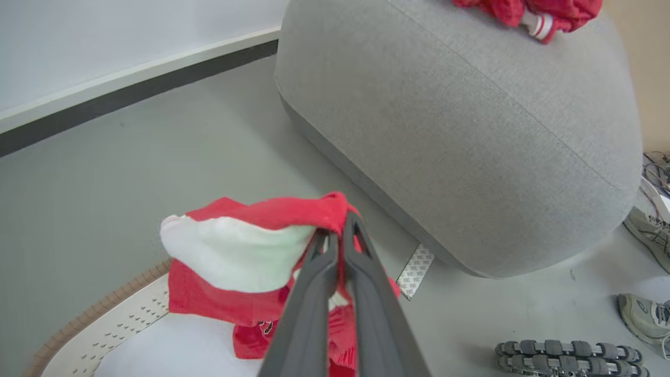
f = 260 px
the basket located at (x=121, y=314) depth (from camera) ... 0.241 m
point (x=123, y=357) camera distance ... 0.276 m
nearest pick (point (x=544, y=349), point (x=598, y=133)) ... point (x=598, y=133)
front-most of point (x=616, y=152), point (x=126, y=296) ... point (x=126, y=296)
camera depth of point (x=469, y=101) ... 0.297 m
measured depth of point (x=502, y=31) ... 0.303 m
